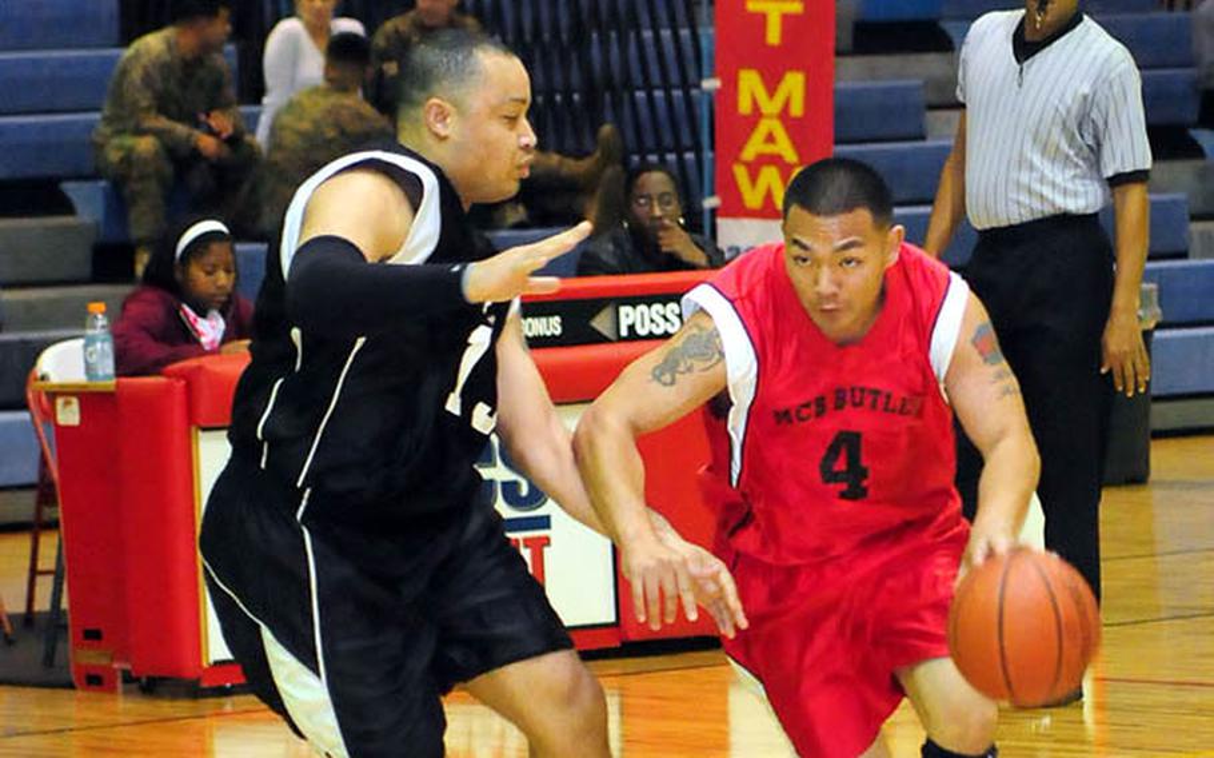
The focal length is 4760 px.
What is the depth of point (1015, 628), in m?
8.570
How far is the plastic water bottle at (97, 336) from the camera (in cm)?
1488.8
